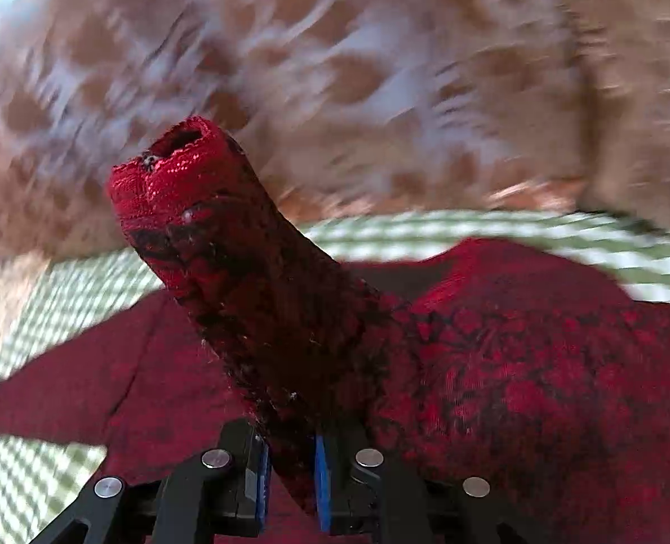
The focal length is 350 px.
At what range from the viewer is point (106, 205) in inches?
14.35

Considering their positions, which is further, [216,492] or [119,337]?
[119,337]

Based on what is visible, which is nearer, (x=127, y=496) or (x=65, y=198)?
(x=127, y=496)

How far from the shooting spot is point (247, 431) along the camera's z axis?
87 mm

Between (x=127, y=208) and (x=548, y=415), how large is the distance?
0.646 feet

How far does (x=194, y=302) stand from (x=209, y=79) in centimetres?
25.2

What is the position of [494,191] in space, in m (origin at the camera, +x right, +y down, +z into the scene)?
(0.154, -0.079, 0.304)

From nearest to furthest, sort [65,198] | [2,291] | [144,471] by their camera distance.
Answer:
[144,471]
[65,198]
[2,291]

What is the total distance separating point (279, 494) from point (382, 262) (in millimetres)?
192

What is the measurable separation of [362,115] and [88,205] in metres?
0.36

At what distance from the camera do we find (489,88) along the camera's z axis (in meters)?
0.23

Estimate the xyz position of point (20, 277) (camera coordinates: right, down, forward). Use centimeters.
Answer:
(-76.7, -1.1, 59.7)

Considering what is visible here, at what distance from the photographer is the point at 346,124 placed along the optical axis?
26.3 cm

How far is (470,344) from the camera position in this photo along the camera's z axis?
190mm

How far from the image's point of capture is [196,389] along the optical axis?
0.751 ft

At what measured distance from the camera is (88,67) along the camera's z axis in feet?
0.64

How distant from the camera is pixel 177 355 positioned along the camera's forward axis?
25.5cm

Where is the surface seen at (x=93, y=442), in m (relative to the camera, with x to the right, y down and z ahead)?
(-0.209, 0.147, 0.222)

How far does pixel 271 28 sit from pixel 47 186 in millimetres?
347

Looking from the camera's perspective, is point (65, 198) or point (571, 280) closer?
point (571, 280)

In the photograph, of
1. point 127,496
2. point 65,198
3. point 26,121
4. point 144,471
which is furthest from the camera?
point 65,198

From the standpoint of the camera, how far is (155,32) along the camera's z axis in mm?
188

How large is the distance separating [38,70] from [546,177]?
1.502 ft
